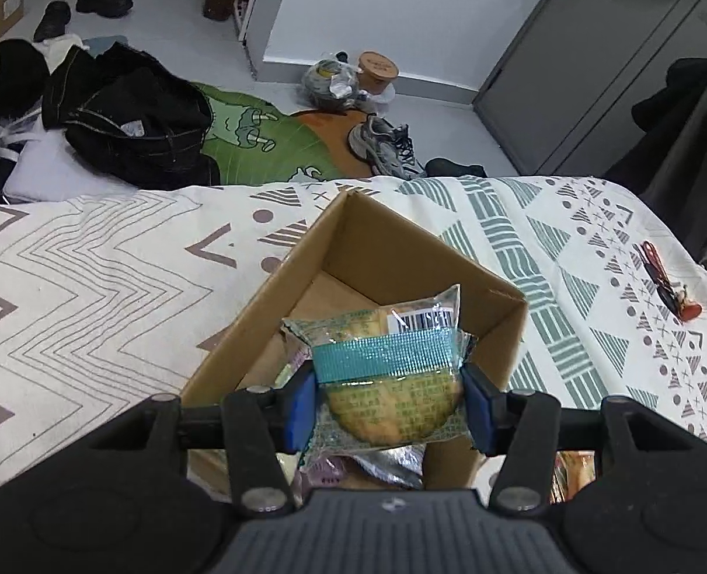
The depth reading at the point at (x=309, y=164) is 107 centimeters.
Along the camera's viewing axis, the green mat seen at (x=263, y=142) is 107 centimeters out.
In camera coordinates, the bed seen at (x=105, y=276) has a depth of 29 centimeters.
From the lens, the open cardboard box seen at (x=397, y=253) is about 31 centimeters away.
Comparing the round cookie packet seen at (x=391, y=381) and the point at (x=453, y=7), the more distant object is the point at (x=453, y=7).
